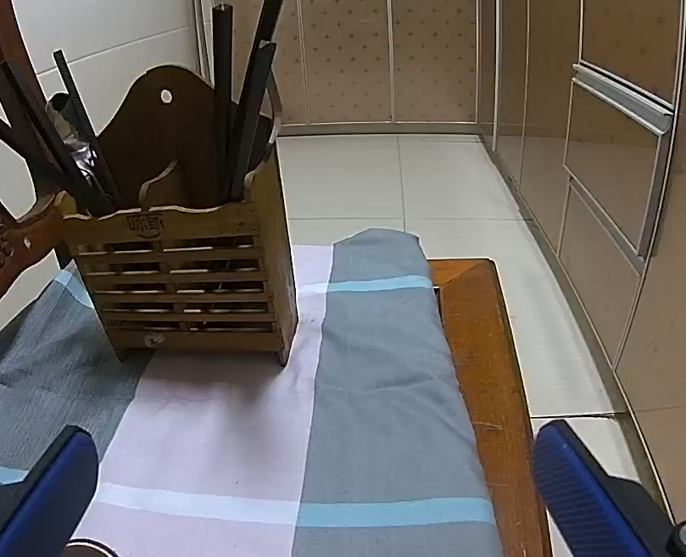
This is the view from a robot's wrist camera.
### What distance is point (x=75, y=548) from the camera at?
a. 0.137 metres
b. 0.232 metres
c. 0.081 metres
b

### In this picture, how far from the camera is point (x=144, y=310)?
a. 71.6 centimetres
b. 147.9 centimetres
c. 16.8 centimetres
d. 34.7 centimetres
d

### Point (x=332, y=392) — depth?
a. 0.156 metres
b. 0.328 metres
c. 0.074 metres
b

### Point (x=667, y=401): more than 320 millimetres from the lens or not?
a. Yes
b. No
a

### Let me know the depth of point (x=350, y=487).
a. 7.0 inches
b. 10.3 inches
b

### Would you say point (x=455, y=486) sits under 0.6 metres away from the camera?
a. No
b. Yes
b

